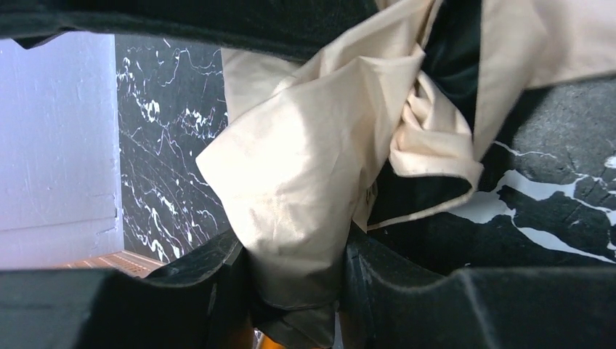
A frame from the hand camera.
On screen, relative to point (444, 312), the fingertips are higher.
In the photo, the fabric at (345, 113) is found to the right of the gripper.
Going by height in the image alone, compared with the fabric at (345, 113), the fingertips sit lower.
